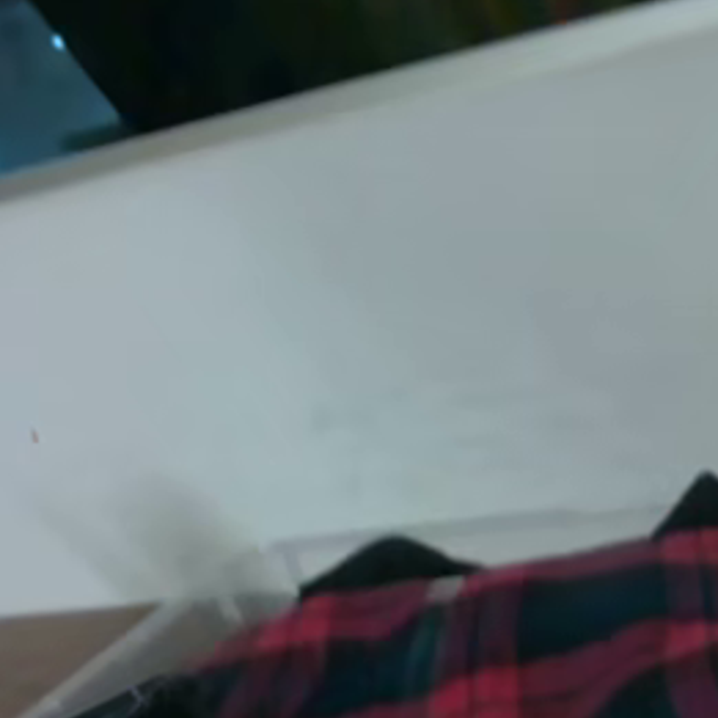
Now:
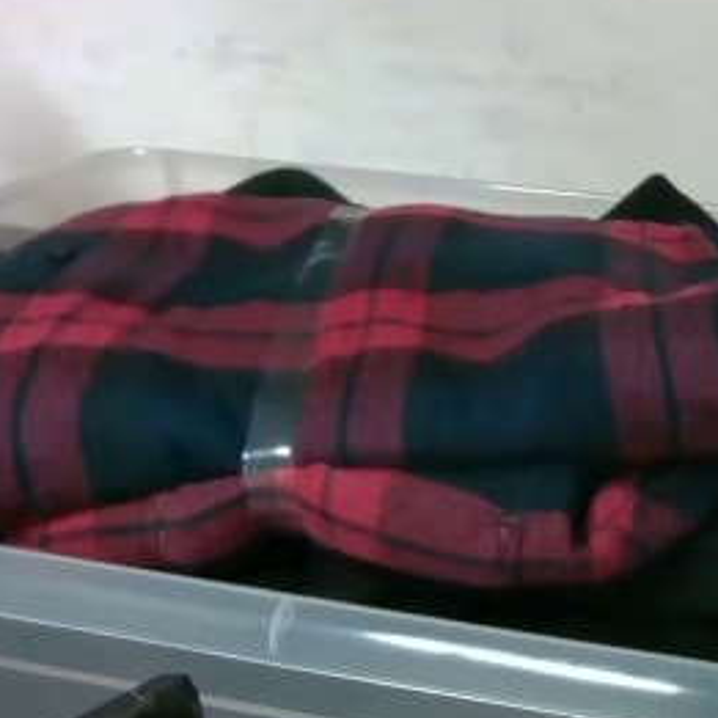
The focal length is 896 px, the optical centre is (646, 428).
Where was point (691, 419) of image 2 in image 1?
out of view
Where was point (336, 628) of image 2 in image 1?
out of view
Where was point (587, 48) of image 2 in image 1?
[626, 347]
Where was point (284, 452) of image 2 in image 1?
out of view
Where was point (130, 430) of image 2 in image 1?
out of view
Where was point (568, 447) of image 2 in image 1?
out of view
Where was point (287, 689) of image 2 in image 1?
out of view
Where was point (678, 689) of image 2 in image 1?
out of view
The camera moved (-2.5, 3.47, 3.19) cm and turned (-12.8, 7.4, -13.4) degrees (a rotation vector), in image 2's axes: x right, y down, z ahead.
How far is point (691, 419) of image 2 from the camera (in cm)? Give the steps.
Same point in image 1: out of view, so can't triangulate
Estimated depth ≈ 21.9 cm
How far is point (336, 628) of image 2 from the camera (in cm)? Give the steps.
Same point in image 1: out of view, so can't triangulate
Estimated depth ≈ 16.2 cm
